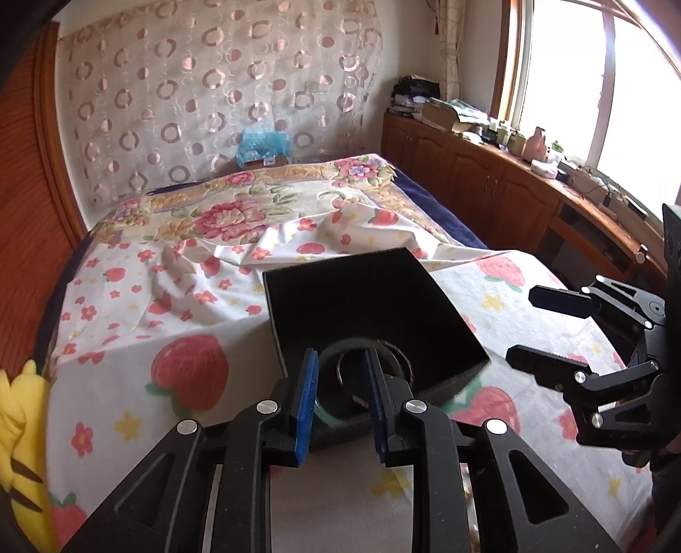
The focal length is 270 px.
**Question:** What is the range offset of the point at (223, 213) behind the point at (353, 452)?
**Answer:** About 0.76 m

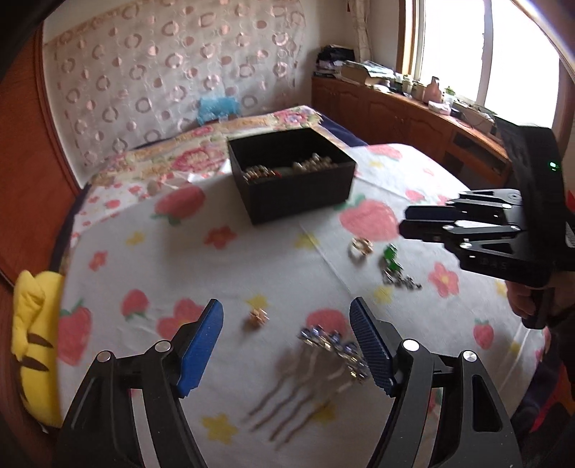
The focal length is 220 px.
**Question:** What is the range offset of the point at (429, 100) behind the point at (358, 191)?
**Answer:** About 0.78 m

